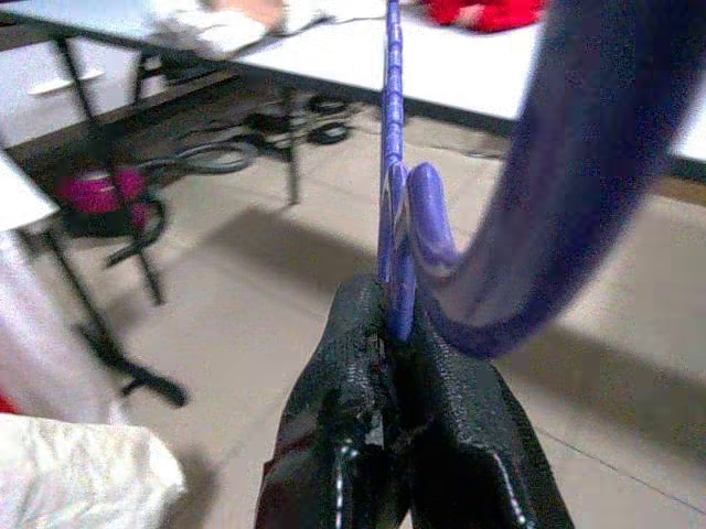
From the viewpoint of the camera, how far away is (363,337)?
0.230 feet

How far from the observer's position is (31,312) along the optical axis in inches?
26.23

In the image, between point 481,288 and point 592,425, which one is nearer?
point 481,288

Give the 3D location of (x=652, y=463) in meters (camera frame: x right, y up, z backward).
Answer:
(0.552, -0.376, -0.827)

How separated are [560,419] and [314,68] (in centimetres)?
79.2

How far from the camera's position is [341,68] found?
1.672 ft

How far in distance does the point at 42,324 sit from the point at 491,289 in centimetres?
80.5

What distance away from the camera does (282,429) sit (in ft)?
0.207

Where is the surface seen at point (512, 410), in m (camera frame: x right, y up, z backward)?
(0.022, -0.021, -0.063)

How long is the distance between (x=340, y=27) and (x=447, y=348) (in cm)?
66.5

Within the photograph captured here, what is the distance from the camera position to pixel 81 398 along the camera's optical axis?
78.4cm

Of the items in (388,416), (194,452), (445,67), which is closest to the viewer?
(388,416)

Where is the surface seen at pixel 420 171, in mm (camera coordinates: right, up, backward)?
(11, 15, -76)

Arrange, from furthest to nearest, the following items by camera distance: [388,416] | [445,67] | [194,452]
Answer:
[194,452], [445,67], [388,416]

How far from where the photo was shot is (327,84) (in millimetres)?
495

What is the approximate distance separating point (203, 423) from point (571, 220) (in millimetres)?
936

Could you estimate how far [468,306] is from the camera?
63 millimetres

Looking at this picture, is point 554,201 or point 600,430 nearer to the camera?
point 554,201

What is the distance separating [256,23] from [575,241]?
0.571m

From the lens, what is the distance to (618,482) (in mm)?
804

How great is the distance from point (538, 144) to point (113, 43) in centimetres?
73.7

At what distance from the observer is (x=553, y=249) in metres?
0.061

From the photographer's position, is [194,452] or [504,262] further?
[194,452]
